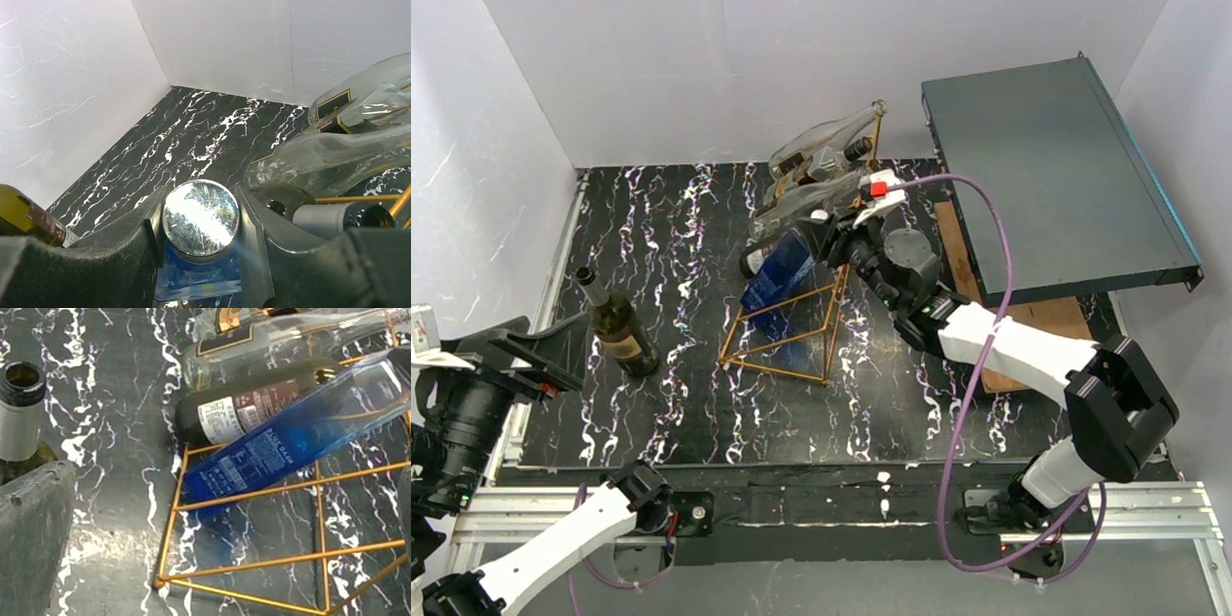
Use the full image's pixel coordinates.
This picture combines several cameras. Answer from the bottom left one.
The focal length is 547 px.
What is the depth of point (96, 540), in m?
0.580
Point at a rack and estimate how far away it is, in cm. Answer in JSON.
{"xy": [310, 533], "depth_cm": 69.2}
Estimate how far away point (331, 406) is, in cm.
51.6
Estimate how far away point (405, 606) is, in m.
0.674
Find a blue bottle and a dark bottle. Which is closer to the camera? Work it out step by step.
Blue bottle: pixel (298, 436), depth ≈ 54.1 cm
Dark bottle: pixel (260, 400), depth ≈ 62.4 cm
Comparison: 54.1 < 62.4
Answer: blue bottle
